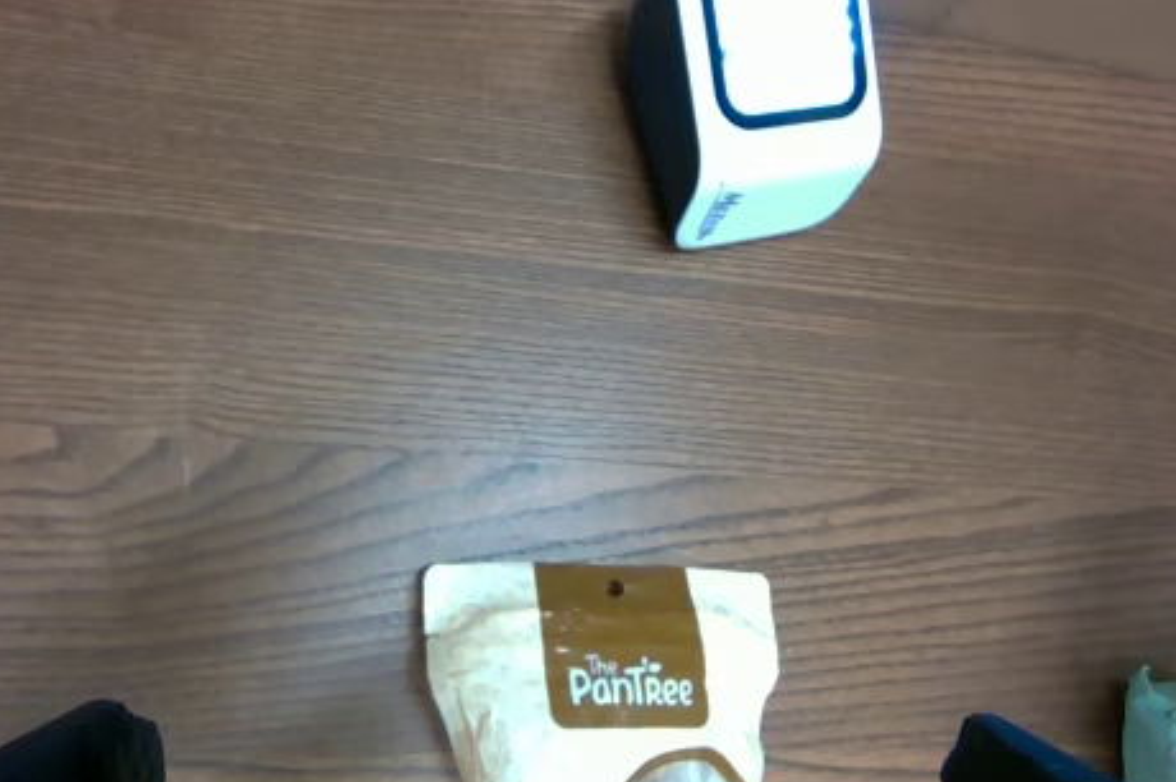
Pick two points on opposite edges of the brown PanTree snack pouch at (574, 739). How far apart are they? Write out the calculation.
True size ≈ 12.7 cm
Edges: (451, 739), (758, 739)
Size in the image = 758 − 451 = 307 px
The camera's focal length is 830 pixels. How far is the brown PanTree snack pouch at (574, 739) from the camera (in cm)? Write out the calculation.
Depth = focal length × true size / size in the image = 830 × 12.7 / 307 = 34.3 cm
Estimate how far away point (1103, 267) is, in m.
0.455
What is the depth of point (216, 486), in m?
0.323
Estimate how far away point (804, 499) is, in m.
0.383
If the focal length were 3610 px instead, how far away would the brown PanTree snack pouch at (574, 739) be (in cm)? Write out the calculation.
Depth = focal length × true size / size in the image = 3610 × 12.7 / 307 = 149.3 cm
